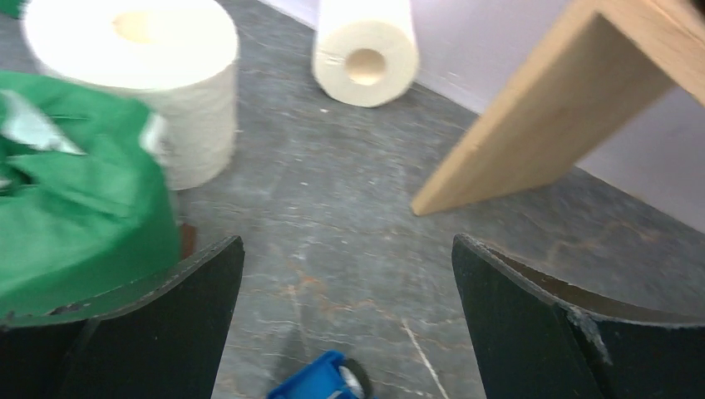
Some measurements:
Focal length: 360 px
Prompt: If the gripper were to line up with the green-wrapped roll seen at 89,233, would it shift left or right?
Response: Left.

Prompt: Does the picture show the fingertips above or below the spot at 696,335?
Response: Above.

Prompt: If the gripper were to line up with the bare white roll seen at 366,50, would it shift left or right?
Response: Right.

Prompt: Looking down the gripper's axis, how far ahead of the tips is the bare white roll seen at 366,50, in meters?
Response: Roughly 0.241 m.

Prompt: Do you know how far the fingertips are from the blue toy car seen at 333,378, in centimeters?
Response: Roughly 11.6 cm.

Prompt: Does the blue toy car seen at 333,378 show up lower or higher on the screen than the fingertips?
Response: Lower.

